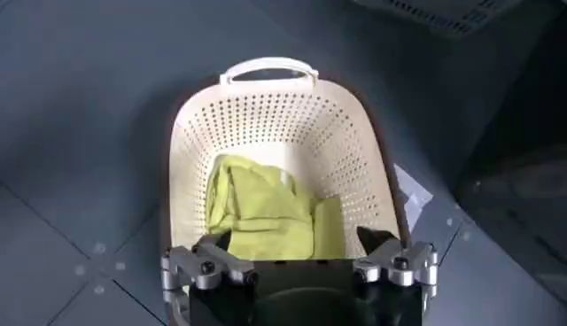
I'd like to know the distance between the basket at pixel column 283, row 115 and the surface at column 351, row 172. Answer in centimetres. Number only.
15.6
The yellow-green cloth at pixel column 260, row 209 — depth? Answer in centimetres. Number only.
55.4
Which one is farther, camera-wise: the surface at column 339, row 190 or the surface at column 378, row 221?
surface at column 339, row 190
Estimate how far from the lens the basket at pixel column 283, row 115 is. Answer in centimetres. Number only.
52.7
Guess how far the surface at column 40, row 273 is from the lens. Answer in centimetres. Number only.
51.2
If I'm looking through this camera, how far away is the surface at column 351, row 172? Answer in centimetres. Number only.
50.5
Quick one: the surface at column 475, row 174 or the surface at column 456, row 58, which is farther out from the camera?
surface at column 456, row 58
